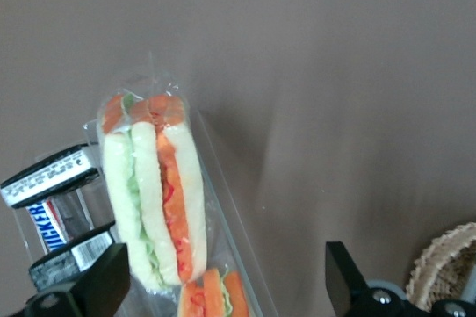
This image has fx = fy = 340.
Measured only along the gripper's pointing direction, how far away from the fingertips is the white label at (x=86, y=252)?
A: 0.05 m B: 0.07 m C: 0.11 m D: 0.04 m
C: 0.11 m
Left or right: which way must the jaws travel to line up with the white label at (x=86, y=252)?
A: left B: right
A: left
What's the vertical misalignment between the gripper heading and the white label at (x=86, y=252), seen in the wrist cam?
A: up: 0.06 m B: down: 0.06 m
B: down: 0.06 m
